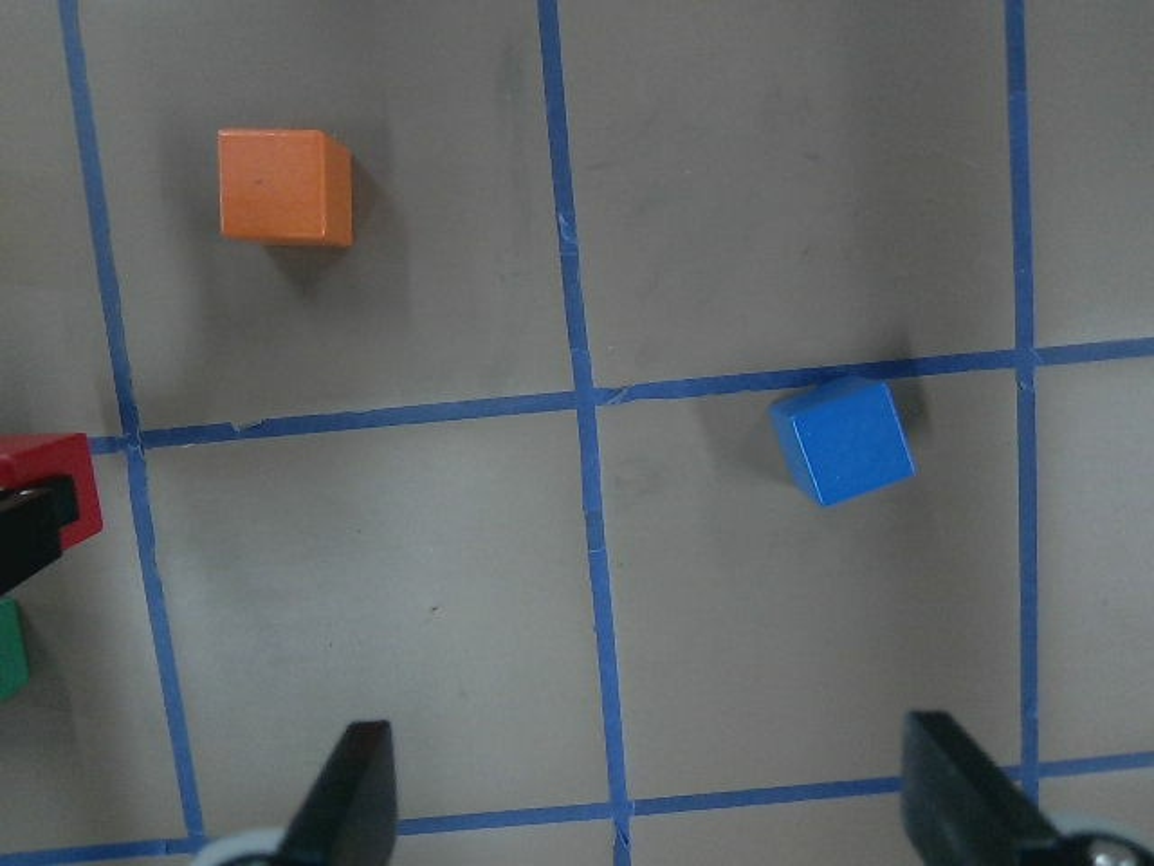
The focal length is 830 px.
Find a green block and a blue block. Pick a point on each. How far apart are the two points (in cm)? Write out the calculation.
Green block: at (13, 663), depth ≈ 45.4 cm
Blue block: at (839, 432), depth ≈ 40.2 cm
Difference across the image ≈ 45.4 cm
Depth difference = 45.4 − 40.2 = 5.2 cm
Distance = √(difference across the image² + depth difference²) = √(45.4² + 5.2²) = 45.7 cm
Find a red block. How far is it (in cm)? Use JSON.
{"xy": [29, 459], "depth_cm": 36.2}
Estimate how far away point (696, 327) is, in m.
0.444
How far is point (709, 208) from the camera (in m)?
0.436
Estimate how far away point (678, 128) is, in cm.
43.0
